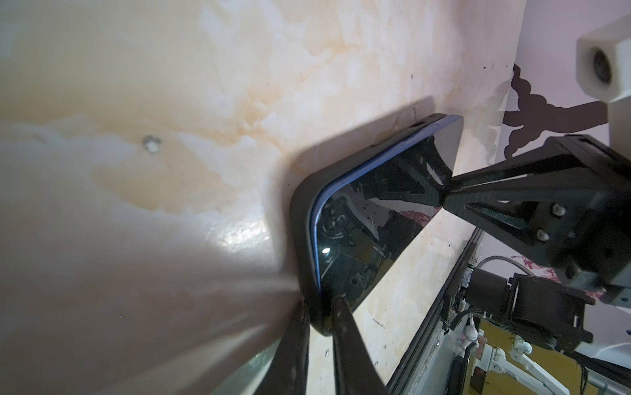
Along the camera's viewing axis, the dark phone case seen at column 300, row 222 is 7.8 cm out.
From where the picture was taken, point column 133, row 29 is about 4.3 cm away.
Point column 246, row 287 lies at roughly 7.3 cm from the camera.
